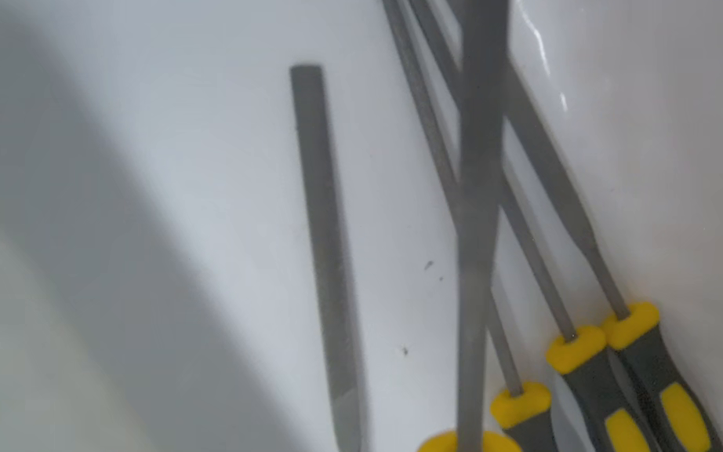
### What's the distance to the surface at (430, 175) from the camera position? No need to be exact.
13 centimetres or so.

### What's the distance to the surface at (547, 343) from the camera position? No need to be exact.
14 centimetres or so.

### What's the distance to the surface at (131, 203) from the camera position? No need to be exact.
14 centimetres or so.

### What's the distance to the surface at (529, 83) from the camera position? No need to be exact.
13 centimetres or so.

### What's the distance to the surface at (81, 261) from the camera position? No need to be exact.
14 centimetres or so.

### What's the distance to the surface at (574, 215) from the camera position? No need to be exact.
13 centimetres or so.

